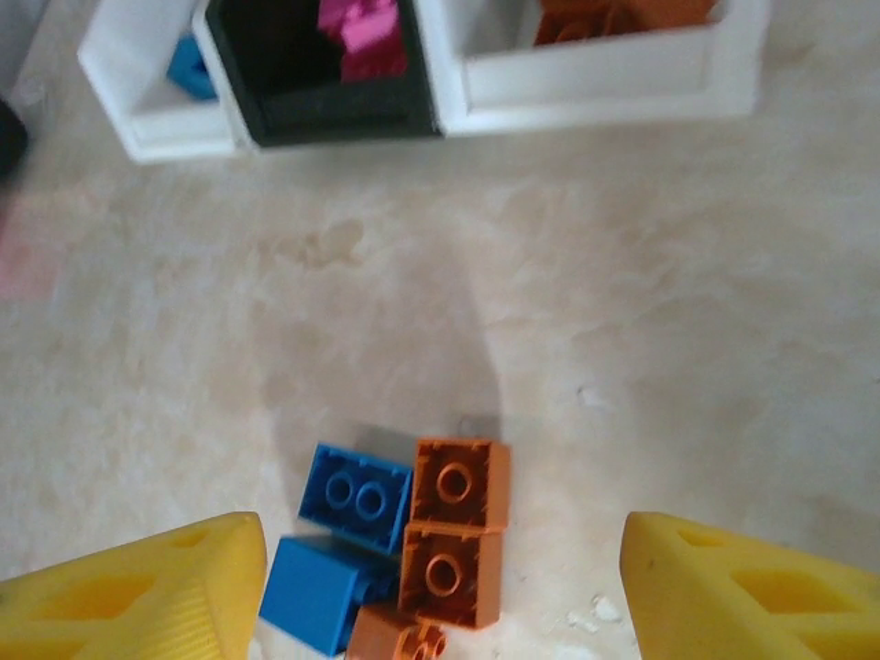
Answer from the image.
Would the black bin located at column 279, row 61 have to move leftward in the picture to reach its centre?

No

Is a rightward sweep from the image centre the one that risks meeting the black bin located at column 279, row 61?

No

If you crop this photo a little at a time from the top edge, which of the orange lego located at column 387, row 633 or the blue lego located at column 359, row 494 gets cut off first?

The blue lego

